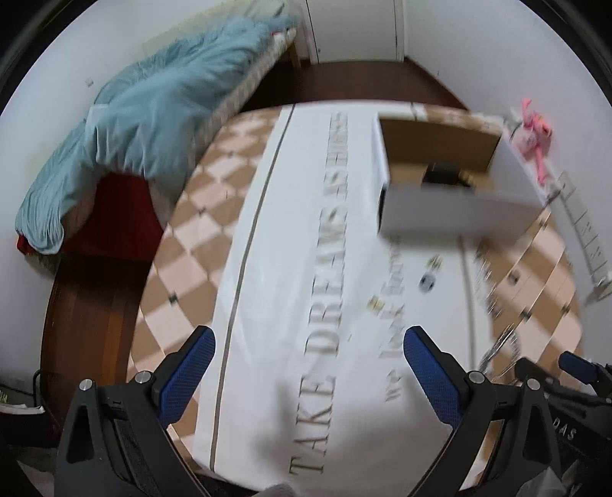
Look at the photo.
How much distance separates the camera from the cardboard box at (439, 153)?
approximately 9.6 in
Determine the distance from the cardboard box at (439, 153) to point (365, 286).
approximately 7.9 in
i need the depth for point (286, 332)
approximately 7.8 in
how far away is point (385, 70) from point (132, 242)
approximately 84.8 in
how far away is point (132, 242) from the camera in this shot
approximately 19.8 in
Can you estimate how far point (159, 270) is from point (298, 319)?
approximately 7.5 in
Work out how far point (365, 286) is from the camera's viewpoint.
approximately 8.1 in
